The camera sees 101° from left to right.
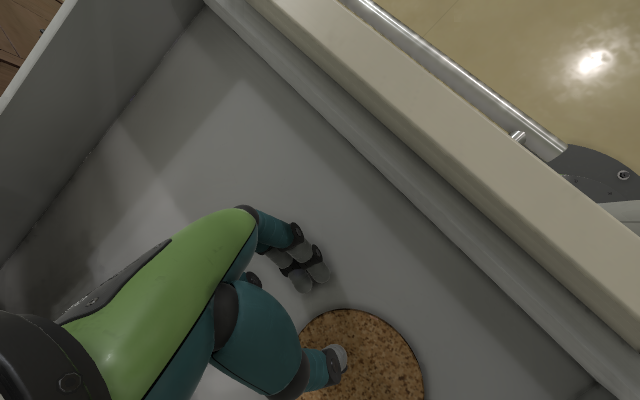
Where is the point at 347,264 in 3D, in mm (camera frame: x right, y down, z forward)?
(21, 50, 208)

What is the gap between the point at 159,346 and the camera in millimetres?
66

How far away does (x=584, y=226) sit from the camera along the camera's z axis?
0.080m

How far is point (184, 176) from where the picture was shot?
0.857 ft

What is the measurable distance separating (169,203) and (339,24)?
0.234m

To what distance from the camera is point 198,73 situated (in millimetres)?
266

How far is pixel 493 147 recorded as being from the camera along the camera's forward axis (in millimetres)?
88

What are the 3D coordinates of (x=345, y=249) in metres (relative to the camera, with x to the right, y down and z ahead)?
(0.020, 0.039, 0.209)

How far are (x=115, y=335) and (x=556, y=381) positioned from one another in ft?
0.766

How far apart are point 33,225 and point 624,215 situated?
0.836m

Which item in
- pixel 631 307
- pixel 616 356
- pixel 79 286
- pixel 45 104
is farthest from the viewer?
pixel 79 286

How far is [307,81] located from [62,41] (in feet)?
0.748

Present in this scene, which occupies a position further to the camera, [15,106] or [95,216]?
[95,216]

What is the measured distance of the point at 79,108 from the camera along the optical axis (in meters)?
0.263

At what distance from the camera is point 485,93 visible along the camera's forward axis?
0.149m

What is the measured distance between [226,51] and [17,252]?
358mm

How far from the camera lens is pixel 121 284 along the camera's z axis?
3.05 inches

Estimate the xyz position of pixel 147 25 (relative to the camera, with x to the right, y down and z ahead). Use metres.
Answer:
(-0.162, -0.164, 0.250)

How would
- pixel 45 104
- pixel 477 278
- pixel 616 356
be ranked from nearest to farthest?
pixel 616 356, pixel 477 278, pixel 45 104

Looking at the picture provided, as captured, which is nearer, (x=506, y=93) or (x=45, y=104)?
(x=45, y=104)

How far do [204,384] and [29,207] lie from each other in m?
0.283

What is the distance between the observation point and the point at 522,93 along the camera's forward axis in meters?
0.851

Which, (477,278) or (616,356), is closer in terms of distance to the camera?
(616,356)
